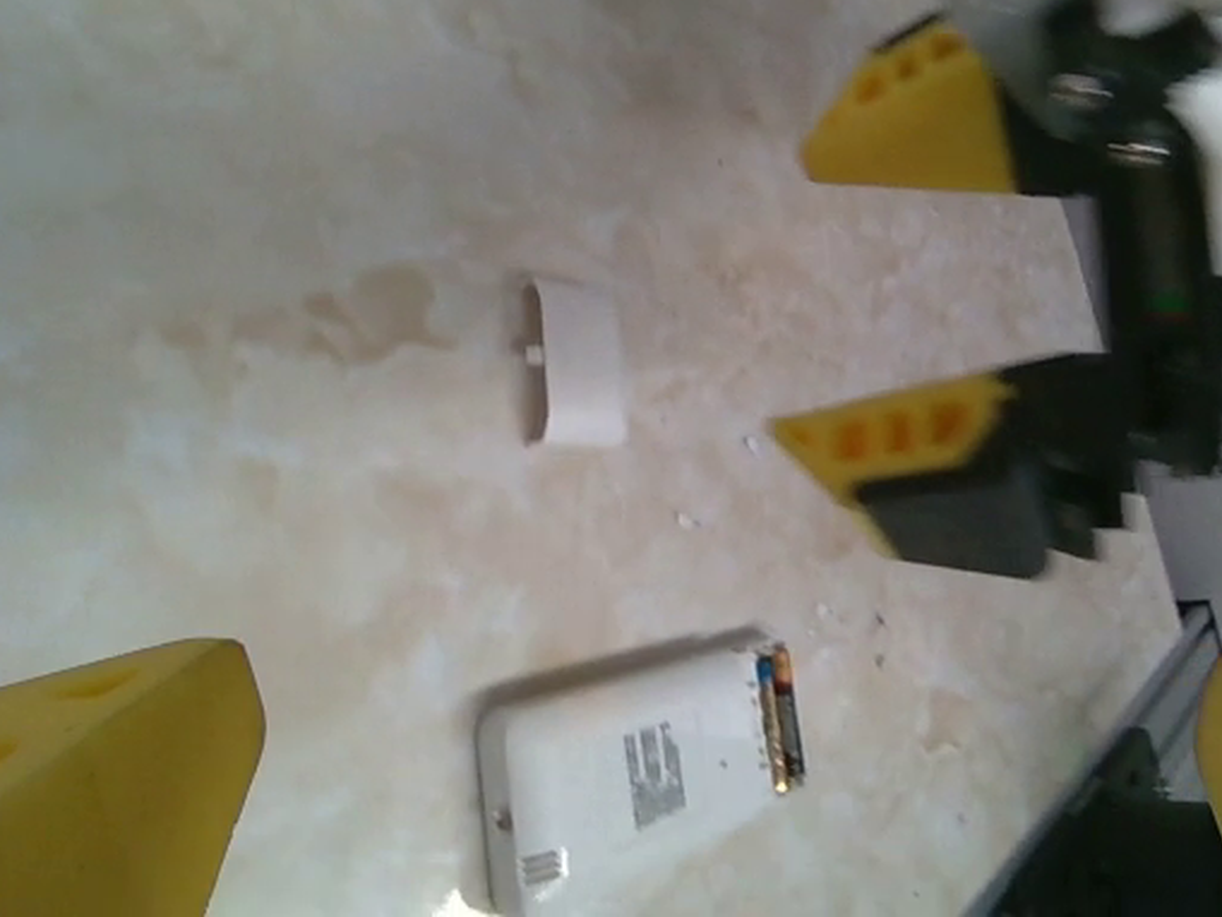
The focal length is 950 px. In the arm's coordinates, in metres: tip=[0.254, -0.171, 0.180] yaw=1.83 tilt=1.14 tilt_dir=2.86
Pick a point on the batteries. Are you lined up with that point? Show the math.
Batteries: pixel (783, 718)
Where the gripper would land if it went straight down: (124, 735)
Error right in the image ≈ 0.200 m
Error up in the image ≈ 0.013 m
Image right, in the arm's axes = (cos(yaw), sin(yaw)) = (cos(1.83), sin(1.83)) = (-0.256, 0.967)
Image up, in the arm's axes = (-sin(yaw), cos(yaw)) = (-0.967, -0.256)
Move = error right × image right + error up × image up = 0.200 × (-0.256, 0.967) + 0.013 × (-0.967, -0.256) = (-0.064, 0.190) m
Target = tip + move = (0.254, -0.171) + (-0.064, 0.190) = (0.190, 0.019) m
Distance to move = √((-0.064)² + 0.190²) = 0.200 m
Lined up (within 0.02 m)? 0.200 ≥ 0.02, so no
